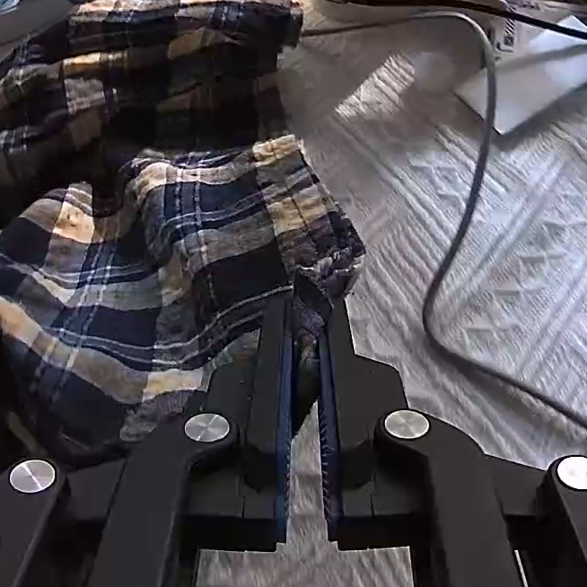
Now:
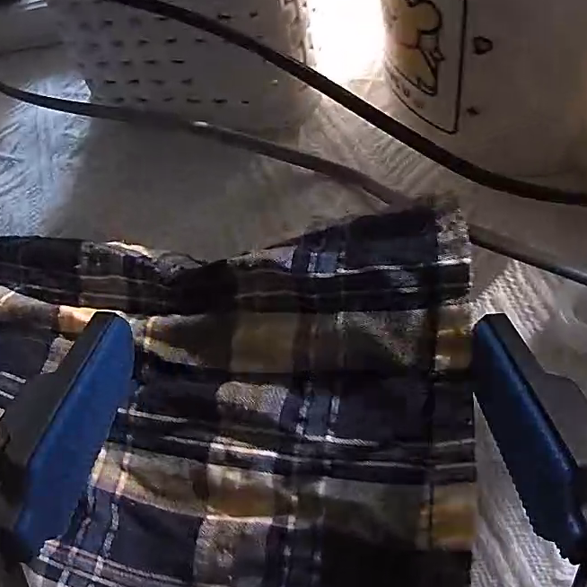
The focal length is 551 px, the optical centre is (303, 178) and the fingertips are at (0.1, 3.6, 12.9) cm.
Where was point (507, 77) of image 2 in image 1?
out of view
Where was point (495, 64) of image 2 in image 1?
out of view
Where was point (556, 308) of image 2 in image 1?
[416, 73]
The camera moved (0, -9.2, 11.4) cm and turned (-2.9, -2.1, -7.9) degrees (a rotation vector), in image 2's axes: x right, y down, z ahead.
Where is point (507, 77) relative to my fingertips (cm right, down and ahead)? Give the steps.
Match in image 1: out of view, so can't triangulate
Depth by eye ≈ 14.5 cm
Right of the camera ≈ 5.7 cm
Down from the camera ≈ -2.8 cm
Offset = (right, down, depth) - fingertips = (5.7, -2.8, 14.5) - (0.1, 3.6, 12.9) = (5.6, -6.4, 1.6) cm
If I closed now, would that point be between the fingertips? no
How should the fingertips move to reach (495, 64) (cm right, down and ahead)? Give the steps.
Match in image 1: out of view, so can't triangulate
Depth by eye ≈ 14.4 cm
Right of the camera ≈ 5.3 cm
Down from the camera ≈ -3.2 cm
Offset = (right, down, depth) - fingertips = (5.3, -3.2, 14.4) - (0.1, 3.6, 12.9) = (5.2, -6.8, 1.5) cm
If I closed now, would that point be between the fingertips? no
